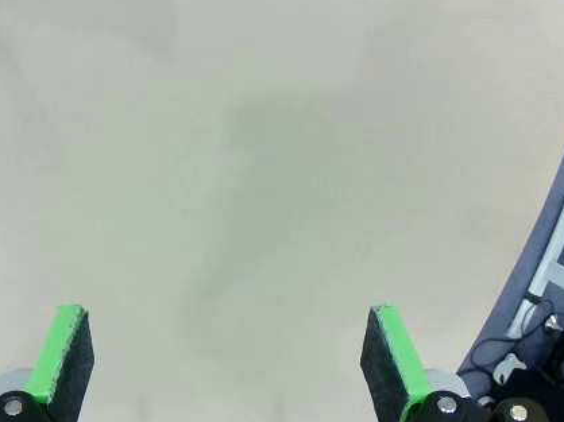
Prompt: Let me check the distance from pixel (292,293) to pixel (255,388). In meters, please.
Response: 0.087 m.

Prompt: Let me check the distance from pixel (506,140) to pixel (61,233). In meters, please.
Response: 0.337 m.

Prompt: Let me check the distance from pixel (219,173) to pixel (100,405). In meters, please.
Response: 0.204 m.

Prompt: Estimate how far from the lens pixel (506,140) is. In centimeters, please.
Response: 35.8 cm.

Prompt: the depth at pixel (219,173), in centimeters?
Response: 31.6 cm.

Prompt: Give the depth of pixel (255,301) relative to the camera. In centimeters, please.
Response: 34.8 cm.

